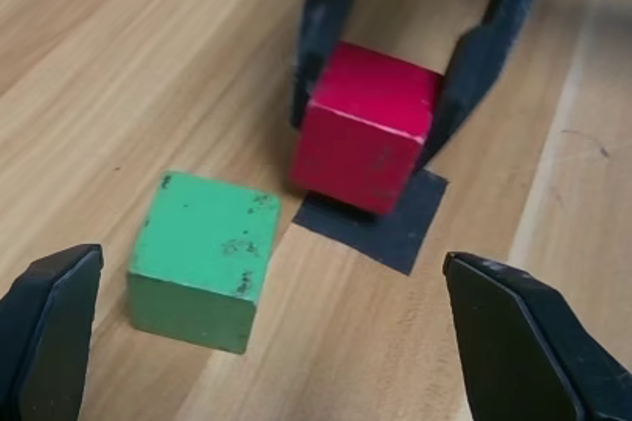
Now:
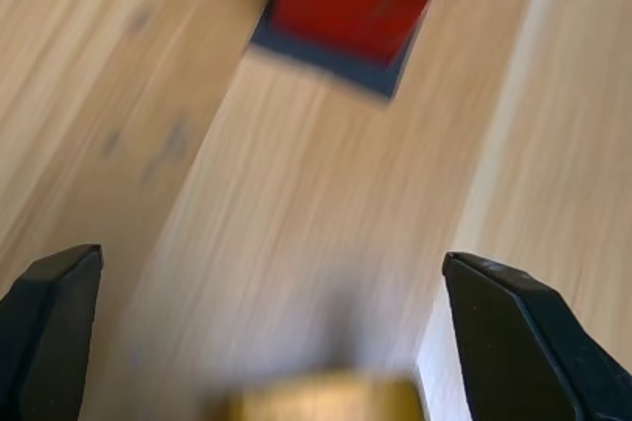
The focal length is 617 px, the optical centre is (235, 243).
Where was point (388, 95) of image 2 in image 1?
[408, 268]
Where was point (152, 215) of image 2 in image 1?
[204, 344]
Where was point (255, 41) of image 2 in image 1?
[295, 222]
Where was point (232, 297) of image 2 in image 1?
[266, 420]
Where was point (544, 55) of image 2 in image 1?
[538, 247]
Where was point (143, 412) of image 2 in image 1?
out of view
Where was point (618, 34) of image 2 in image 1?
[601, 237]
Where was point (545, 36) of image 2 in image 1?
[539, 233]
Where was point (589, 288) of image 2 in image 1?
out of view
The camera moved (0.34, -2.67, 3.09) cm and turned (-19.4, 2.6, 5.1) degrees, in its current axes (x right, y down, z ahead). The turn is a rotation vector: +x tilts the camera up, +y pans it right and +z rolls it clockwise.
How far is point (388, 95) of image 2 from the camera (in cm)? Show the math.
Match in image 1: (408, 268)
Lens distortion: small
With the camera's turn undone = (408, 268) rotated by (19.4, -2.6, -5.1) degrees = (378, 39)
Parallax in y = 39 - 95 = -56 px
Pixels from centre = 39 - 243 = -204 px
Depth = (focal length · move down - pixels from centre · move ahead) / parallax = (617 · (-2.67) - (-204) · 3.09) / (-56) = (-1647.39 - (-630.36)) / (-56) = -1017.03 / (-56) = 18.2 cm
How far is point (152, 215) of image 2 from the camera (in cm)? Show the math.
Match in image 1: (204, 344)
Lens distortion: small
With the camera's turn undone = (204, 344) rotated by (19.4, -2.6, -5.1) degrees = (175, 137)
Parallax in y = 137 - 215 = -78 px
Pixels from centre = 137 - 243 = -106 px
Depth = (focal length · move down - pixels from centre · move ahead) / parallax = (617 · (-2.67) - (-106) · 3.09) / (-78) = (-1647.39 - (-327.54)) / (-78) = -1319.85 / (-78) = 16.9 cm
